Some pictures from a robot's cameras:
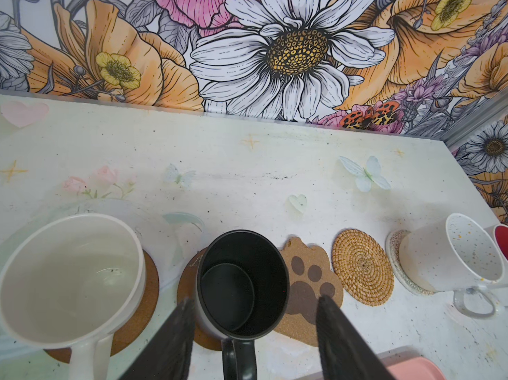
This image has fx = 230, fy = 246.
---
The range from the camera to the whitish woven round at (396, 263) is 0.377 meters.
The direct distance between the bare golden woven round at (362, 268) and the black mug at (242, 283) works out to 0.193 meters.
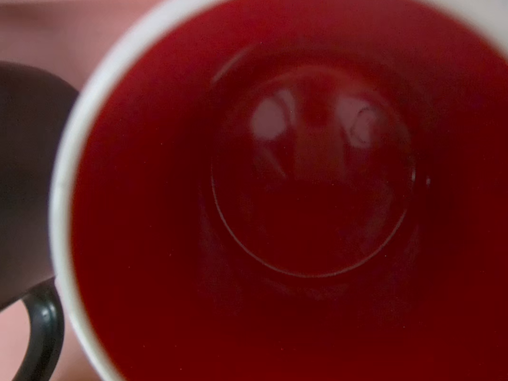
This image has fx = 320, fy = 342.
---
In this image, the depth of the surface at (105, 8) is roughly 0.120 meters.
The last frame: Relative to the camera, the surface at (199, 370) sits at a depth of 0.067 meters.
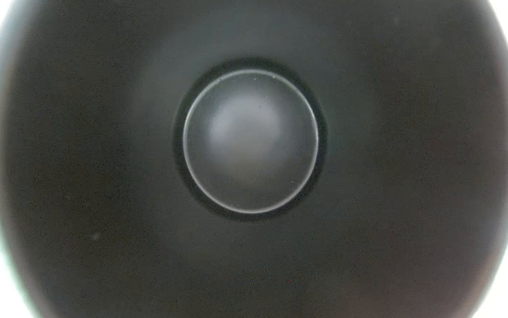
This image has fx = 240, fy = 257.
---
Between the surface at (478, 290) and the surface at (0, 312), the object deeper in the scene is the surface at (0, 312).
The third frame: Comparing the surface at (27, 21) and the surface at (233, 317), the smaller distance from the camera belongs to the surface at (27, 21).
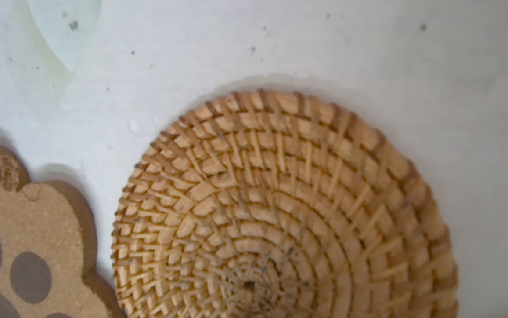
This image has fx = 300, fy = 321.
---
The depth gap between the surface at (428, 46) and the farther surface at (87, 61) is 0.024 meters.
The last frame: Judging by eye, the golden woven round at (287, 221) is 0.086 meters from the camera.
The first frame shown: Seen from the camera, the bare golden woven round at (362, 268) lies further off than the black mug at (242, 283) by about 0.069 meters.
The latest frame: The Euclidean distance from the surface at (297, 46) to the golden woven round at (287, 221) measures 0.046 meters.
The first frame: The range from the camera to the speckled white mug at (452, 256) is 0.296 meters.
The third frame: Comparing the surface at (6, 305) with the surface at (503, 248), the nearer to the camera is the surface at (503, 248).
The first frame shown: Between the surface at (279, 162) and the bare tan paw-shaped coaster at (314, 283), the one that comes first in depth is the bare tan paw-shaped coaster at (314, 283).
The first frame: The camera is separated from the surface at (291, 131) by 0.471 meters.
